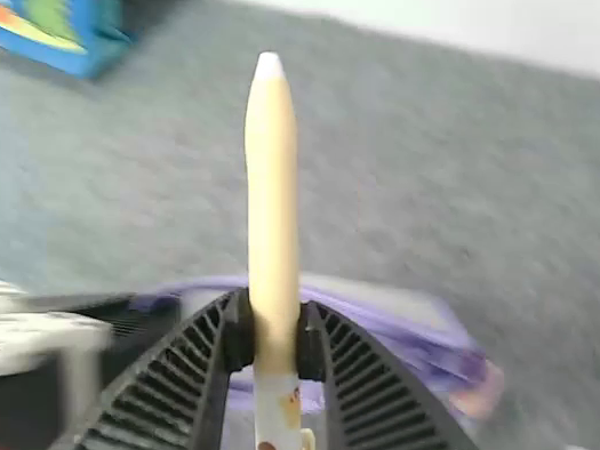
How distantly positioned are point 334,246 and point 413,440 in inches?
13.74

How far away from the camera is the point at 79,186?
1.760 ft

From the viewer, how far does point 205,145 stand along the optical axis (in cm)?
53.2

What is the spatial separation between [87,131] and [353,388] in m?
0.561

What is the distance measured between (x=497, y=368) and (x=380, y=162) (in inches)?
8.16

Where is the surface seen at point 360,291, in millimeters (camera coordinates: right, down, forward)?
(48, 53, 404)

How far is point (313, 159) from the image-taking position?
492 millimetres

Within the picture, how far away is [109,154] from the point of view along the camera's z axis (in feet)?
1.820

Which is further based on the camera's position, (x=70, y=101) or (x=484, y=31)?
(x=70, y=101)

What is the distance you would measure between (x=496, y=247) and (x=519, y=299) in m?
0.047

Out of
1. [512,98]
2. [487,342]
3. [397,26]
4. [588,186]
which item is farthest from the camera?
[397,26]

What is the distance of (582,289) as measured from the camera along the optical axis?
37.0 cm

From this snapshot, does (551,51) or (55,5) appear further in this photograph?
(55,5)

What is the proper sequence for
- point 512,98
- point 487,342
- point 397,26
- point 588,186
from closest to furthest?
point 487,342 → point 588,186 → point 512,98 → point 397,26

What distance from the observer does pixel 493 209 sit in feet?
1.386

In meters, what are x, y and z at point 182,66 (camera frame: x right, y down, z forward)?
(-0.138, -0.186, 0.613)

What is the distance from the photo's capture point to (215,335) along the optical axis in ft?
0.354

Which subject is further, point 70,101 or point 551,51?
point 70,101

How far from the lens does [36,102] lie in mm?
634

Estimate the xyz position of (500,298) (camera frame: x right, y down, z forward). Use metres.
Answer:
(0.148, 0.055, 0.379)

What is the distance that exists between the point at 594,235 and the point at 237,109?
36.0 centimetres

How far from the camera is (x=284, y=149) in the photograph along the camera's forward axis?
108mm
